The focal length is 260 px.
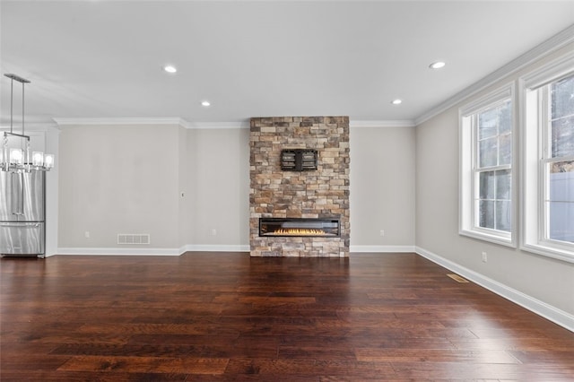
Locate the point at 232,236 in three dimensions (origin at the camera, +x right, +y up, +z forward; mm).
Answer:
(-1126, -940, 5324)

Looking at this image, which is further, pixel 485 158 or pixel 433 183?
pixel 433 183

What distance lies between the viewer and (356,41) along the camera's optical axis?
95.1 inches

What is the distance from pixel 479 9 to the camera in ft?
6.51

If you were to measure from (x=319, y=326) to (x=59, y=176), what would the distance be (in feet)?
18.7

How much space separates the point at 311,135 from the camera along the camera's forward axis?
4.91m

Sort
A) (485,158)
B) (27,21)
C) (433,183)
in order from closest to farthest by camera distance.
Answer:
(27,21) → (485,158) → (433,183)

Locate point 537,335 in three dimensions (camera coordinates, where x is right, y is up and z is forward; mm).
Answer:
(2117, -1223, 2166)

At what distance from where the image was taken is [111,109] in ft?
14.7

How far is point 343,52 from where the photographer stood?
260 centimetres

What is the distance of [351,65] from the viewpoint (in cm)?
288

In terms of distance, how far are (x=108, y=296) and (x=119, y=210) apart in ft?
8.21

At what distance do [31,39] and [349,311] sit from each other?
4.01 metres

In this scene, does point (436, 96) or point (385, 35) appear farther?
point (436, 96)

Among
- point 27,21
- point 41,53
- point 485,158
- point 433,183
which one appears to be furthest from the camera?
point 433,183

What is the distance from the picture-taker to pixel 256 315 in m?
2.52

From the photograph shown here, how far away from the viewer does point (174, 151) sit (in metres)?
5.00

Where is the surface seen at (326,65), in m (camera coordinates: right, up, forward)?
(0.44, 1.41, 2.87)

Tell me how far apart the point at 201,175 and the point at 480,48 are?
15.8 ft

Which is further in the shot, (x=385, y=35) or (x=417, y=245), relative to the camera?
(x=417, y=245)

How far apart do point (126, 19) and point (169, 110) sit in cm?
253

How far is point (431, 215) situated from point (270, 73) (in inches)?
145

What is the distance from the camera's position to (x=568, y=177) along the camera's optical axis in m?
2.44
